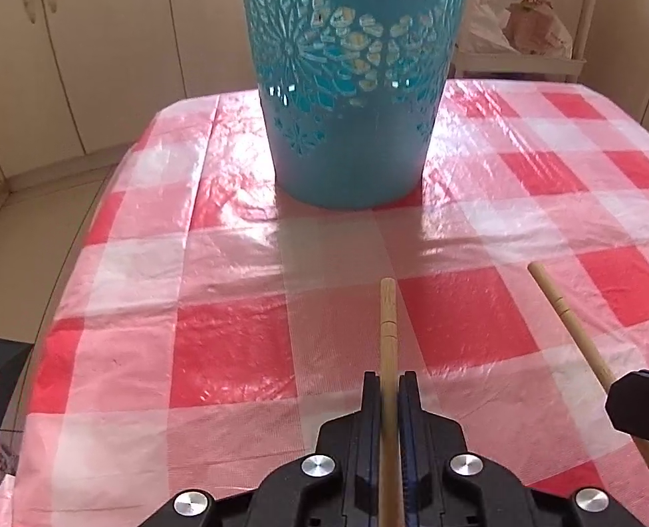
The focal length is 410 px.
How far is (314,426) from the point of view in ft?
0.488

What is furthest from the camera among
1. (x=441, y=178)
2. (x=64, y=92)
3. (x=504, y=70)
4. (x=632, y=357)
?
(x=64, y=92)

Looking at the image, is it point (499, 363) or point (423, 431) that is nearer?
point (423, 431)

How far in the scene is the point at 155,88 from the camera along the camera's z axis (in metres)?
0.976

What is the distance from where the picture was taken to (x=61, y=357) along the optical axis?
172mm

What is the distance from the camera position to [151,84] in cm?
96.3

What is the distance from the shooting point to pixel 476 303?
0.612 ft

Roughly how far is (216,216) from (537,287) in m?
0.187

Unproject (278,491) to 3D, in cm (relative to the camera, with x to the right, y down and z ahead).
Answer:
(-1.0, 4.3, 6.9)

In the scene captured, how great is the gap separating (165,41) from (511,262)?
40.41 inches

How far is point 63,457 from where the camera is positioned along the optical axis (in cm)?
13.5

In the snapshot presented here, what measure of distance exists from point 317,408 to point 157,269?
118mm

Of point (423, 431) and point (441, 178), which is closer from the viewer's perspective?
point (423, 431)

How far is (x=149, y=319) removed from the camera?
7.42 inches

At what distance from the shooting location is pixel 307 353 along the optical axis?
173 millimetres

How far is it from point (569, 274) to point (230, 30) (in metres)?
0.985

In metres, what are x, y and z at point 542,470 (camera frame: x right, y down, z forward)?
(0.081, 0.079, 0.125)

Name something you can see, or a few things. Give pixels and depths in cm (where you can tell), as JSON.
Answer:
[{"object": "red-checked desk", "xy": [226, 341], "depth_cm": 17.9}, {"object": "teal perforated plastic basket", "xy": [352, 69], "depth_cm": 17.2}, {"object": "thin wooden chopstick", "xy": [386, 328]}]
